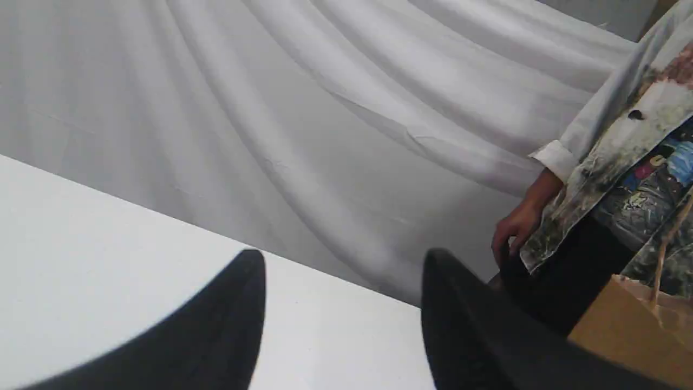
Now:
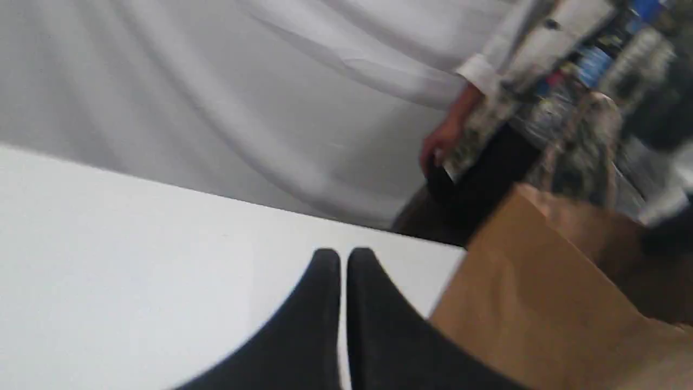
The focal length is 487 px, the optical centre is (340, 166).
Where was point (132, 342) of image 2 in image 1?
out of view
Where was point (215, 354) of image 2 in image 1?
out of view
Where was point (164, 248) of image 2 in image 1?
hidden
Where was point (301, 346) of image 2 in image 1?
on the gripper
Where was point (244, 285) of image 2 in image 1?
[306, 358]
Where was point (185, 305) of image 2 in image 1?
hidden
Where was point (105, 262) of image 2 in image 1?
hidden
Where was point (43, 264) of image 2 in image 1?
[120, 315]
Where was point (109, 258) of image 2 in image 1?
hidden
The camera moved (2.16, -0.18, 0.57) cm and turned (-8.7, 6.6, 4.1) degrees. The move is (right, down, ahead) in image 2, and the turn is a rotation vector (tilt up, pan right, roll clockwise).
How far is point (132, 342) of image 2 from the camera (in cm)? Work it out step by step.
Match in image 1: out of view, so can't triangulate
Depth ≈ 45.9 cm
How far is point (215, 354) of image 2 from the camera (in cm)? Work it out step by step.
Match in image 1: out of view, so can't triangulate
Depth ≈ 48.1 cm
